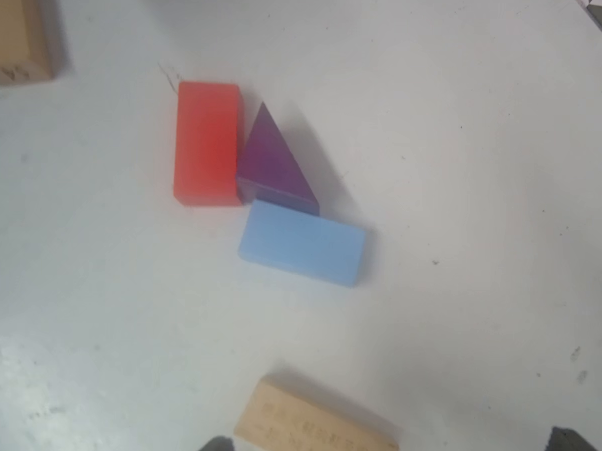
Reading the image line by line, starting at the top like a page of text, which of the tan block seen at x=283, y=423 or the purple triangle comes earlier?
Answer:
The purple triangle
Suppose a haze effect is added that grows stronger toward the bottom of the picture; which of the tan block seen at x=283, y=423 or the purple triangle looks hazier?
Answer:
The tan block
When packing items in order from the camera's right side to its left side, would the gripper be packed before the purple triangle?
Answer:
Yes
Which gripper side, left or right, should face away from the red block seen at x=210, y=102 for a sideways push, as the camera sees it?
Answer:
Right
